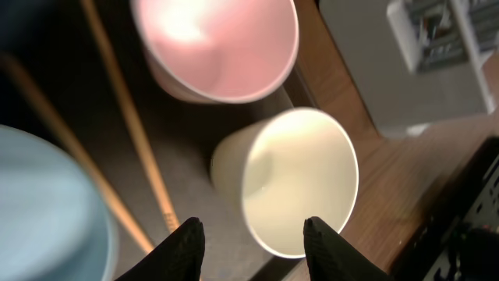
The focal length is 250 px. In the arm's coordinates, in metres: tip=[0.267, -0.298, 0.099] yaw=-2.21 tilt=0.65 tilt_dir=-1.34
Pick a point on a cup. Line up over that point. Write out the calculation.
Cup: pixel (284, 170)
Where the gripper would land: (187, 188)
Offset right in the image ≈ 0.072 m
Offset up in the image ≈ 0.014 m
Image right, in the arm's axes = (cos(yaw), sin(yaw)) = (cos(-2.21), sin(-2.21)) = (-0.597, -0.803)
Image up, in the arm's axes = (-sin(yaw), cos(yaw)) = (0.803, -0.597)
Move = offset right × image right + offset up × image up = 0.072 × (-0.597, -0.803) + 0.014 × (0.803, -0.597) = (-0.032, -0.066) m
Goal = tip + move = (0.267, -0.298) + (-0.032, -0.066) = (0.235, -0.364) m
Length of the move = √((-0.032)² + (-0.066)²) = 0.073 m
Lined up to begin with (within 0.02 m)? 0.073 ≥ 0.02, so no
